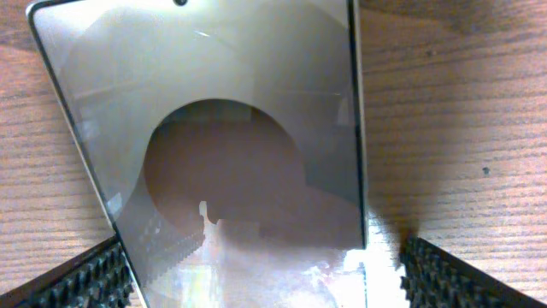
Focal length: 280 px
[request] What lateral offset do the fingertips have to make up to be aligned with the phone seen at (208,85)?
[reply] 0.7in left.
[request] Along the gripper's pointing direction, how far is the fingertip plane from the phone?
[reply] About 0.3in.
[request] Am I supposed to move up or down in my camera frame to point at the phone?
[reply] Up.
